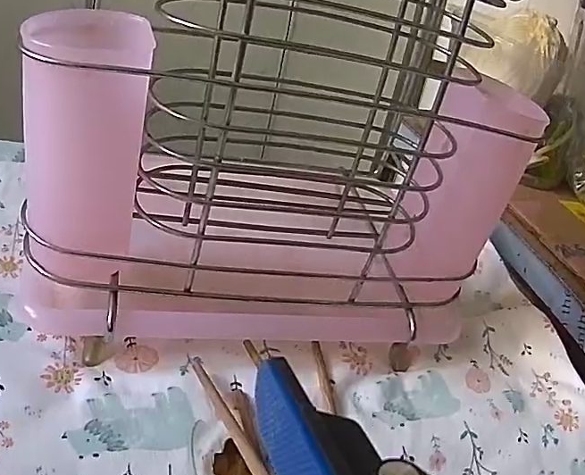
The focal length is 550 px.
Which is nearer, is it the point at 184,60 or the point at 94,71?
the point at 94,71

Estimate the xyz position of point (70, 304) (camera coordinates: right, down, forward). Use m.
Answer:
(-0.109, 0.034, 0.256)

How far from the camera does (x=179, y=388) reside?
0.27 metres

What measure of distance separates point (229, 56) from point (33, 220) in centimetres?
87.6

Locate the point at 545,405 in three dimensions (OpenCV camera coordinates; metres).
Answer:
(0.181, 0.110, 0.339)

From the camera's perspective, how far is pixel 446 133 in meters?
0.27

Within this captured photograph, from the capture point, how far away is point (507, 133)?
262 mm

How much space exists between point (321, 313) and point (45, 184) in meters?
0.16

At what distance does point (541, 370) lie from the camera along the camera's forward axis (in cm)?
36.5

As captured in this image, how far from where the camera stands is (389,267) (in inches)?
12.54

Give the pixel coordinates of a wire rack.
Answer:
(274, 124)

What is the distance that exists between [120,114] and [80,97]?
1.9cm

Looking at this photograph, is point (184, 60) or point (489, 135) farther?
point (184, 60)

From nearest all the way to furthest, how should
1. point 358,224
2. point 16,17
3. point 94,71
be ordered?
point 94,71 → point 358,224 → point 16,17

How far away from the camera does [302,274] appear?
29.0 centimetres

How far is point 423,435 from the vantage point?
0.29m

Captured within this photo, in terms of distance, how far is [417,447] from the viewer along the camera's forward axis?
0.935 feet

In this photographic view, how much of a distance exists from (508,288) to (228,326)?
0.26 m
